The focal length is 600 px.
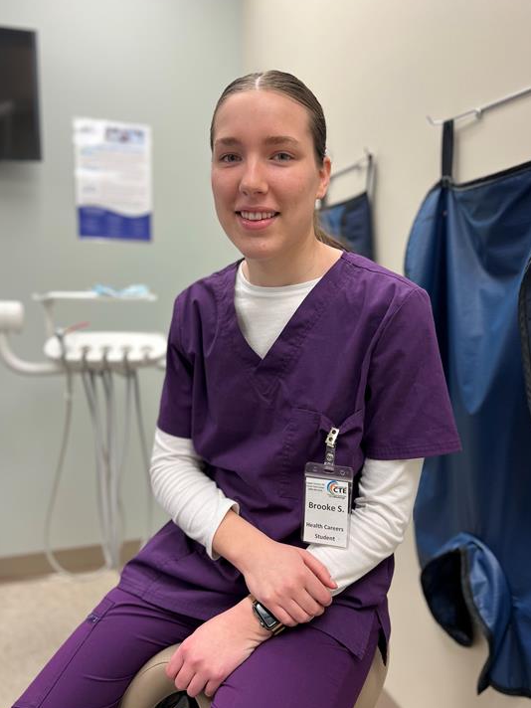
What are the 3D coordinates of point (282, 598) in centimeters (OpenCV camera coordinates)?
(2, 30, 74)

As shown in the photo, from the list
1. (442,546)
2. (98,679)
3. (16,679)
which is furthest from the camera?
(16,679)

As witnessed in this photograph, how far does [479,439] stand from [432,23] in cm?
81

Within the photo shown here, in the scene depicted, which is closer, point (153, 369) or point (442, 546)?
point (442, 546)

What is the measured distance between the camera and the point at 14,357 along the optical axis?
1615mm

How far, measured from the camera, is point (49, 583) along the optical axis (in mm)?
2090

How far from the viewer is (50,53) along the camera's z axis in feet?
6.33

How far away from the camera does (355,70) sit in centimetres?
148

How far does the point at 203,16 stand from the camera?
207cm

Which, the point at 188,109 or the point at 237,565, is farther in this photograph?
the point at 188,109

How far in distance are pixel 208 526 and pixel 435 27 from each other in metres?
1.03

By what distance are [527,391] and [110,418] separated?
1280 millimetres

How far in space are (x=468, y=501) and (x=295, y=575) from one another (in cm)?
49

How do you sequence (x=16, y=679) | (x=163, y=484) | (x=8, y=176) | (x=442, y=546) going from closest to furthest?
(x=163, y=484) < (x=442, y=546) < (x=16, y=679) < (x=8, y=176)

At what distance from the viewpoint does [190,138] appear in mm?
2102

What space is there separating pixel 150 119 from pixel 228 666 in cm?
180

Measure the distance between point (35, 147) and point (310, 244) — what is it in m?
1.35

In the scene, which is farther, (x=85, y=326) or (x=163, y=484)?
(x=85, y=326)

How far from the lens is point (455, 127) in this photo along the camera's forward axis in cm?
115

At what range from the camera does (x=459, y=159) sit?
1146 mm

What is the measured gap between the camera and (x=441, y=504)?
3.90 feet

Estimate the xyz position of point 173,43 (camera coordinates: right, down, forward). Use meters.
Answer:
(-0.31, -1.04, 2.04)

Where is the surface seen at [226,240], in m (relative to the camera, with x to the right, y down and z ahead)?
(-0.14, -0.41, 2.16)
